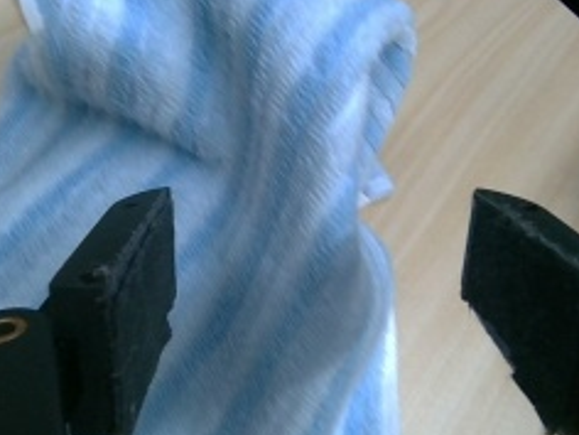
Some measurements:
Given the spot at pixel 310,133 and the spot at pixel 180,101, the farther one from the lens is the spot at pixel 180,101.
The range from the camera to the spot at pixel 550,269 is 3.1 inches.
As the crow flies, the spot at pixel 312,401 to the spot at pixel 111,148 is 3.6 inches.
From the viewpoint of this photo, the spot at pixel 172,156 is 6.0 inches away.
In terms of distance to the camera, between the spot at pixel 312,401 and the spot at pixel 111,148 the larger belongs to the spot at pixel 111,148.
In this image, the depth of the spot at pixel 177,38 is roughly 5.5 inches.
